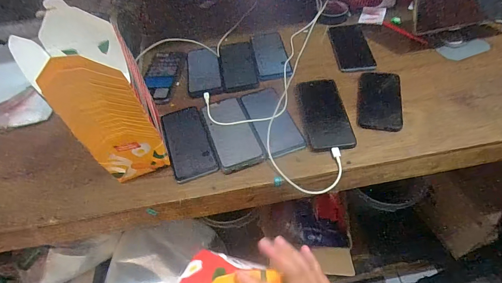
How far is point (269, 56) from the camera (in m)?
0.690
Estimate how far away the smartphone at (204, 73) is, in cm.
67.3
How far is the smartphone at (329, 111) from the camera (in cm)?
56.5
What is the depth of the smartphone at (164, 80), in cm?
67.5
